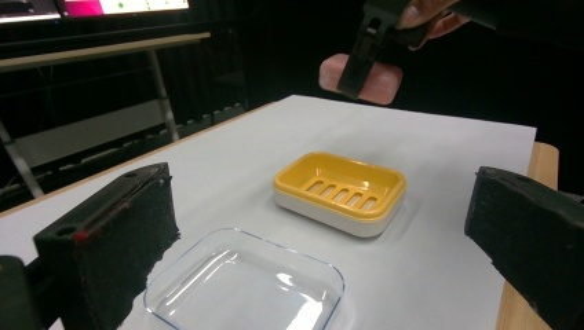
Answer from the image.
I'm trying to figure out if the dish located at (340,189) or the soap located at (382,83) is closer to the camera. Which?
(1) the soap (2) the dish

(1)

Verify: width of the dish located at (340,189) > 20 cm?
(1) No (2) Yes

(1)

